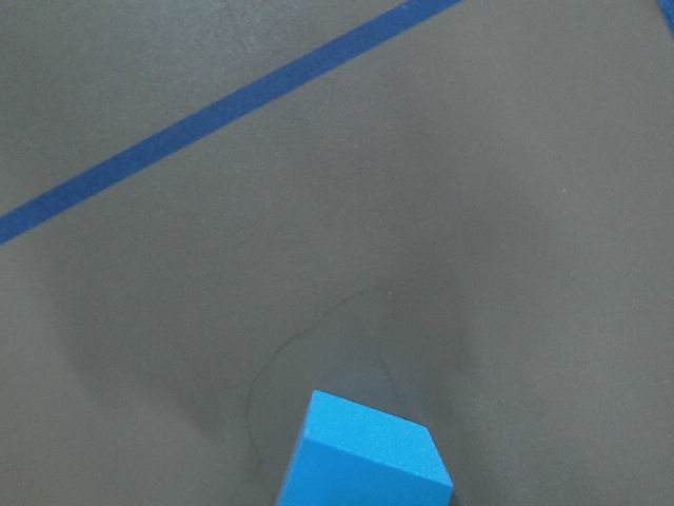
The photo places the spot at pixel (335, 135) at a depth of 197 mm.
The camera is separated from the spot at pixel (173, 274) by 198 mm.
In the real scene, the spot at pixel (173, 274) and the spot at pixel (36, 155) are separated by 74 mm, point to point.
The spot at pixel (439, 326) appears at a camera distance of 197 mm.
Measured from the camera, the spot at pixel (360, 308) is 197 mm away.
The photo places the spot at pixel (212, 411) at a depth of 199 mm.
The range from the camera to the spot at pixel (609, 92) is 196 mm.
